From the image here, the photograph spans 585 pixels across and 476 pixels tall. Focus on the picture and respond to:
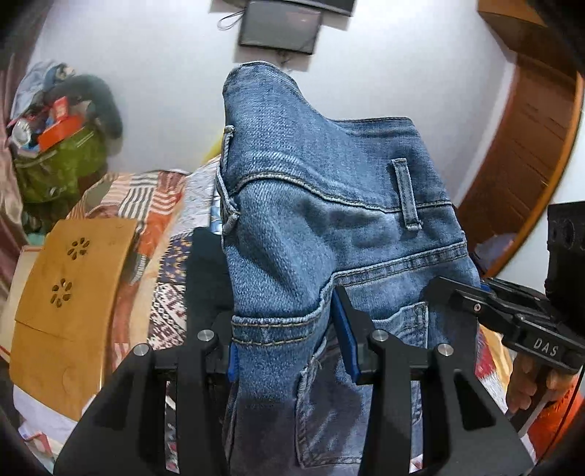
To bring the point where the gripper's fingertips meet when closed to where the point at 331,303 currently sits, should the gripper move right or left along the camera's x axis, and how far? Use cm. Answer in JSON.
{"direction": "right", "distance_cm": 1.9}

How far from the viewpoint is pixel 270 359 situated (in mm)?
80

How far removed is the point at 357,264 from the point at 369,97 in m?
1.45

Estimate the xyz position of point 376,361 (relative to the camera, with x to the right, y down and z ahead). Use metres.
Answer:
(0.029, 0.044, 0.068)

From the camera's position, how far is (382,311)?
0.404 ft

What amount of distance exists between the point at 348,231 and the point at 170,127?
135.1cm

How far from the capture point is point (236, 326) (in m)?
0.08

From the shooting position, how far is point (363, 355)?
7.1 cm

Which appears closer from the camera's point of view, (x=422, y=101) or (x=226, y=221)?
(x=226, y=221)

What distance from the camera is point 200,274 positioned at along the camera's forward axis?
13.61 inches

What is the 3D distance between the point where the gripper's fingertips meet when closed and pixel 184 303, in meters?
0.31

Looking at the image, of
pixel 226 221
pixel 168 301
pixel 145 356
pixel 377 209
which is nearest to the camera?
pixel 145 356

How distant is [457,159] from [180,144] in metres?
2.28

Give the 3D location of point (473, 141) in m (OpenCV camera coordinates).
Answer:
(1.720, -0.910, 1.490)

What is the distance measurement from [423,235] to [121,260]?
1.754 feet

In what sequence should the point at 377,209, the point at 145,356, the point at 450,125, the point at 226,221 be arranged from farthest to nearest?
1. the point at 450,125
2. the point at 377,209
3. the point at 226,221
4. the point at 145,356

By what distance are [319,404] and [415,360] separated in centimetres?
6.6

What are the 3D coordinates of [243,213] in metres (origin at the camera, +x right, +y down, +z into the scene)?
(-0.020, -0.010, 0.089)

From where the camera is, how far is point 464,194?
6.104 feet

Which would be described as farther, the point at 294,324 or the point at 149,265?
the point at 149,265

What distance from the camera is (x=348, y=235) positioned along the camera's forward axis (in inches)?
4.92

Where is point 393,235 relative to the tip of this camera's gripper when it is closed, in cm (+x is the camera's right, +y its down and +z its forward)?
(6.5, -3.6, 0.6)

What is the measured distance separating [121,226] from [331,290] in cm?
57.8

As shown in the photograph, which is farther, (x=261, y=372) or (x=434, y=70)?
(x=434, y=70)

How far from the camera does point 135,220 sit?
484 millimetres

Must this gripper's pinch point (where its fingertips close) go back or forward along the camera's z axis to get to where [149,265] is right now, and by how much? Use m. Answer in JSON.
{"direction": "forward", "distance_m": 0.279}

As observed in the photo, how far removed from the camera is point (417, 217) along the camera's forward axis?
141 mm
